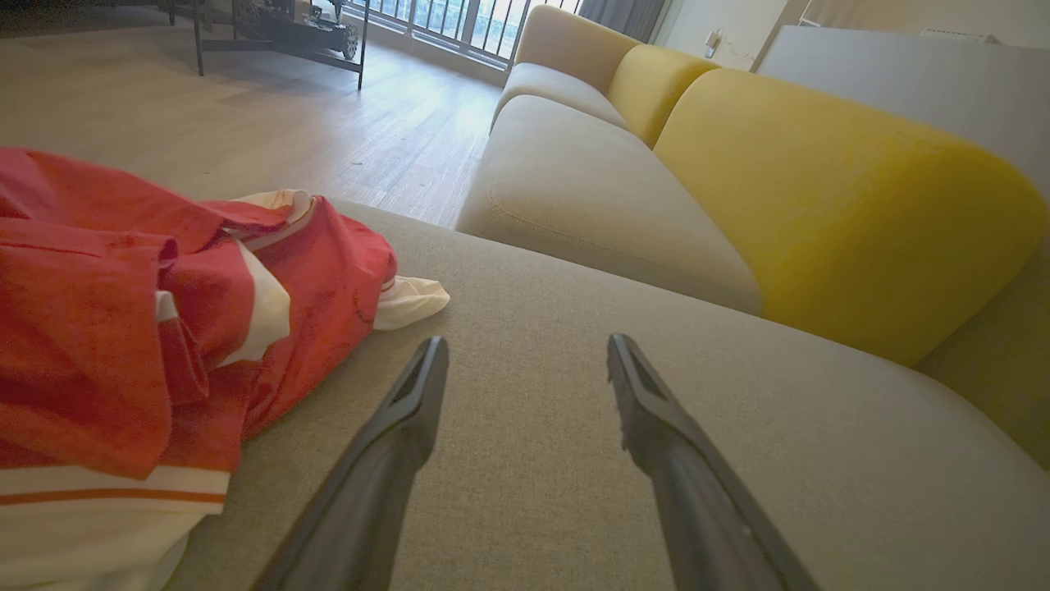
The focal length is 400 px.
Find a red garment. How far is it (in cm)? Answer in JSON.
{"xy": [121, 400], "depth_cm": 12.9}
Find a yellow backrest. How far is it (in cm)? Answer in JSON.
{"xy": [880, 220], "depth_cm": 62.5}
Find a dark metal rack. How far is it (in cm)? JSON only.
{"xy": [235, 43], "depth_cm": 165.5}
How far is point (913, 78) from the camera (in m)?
0.938
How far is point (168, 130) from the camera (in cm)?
114.2
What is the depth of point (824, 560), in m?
0.253
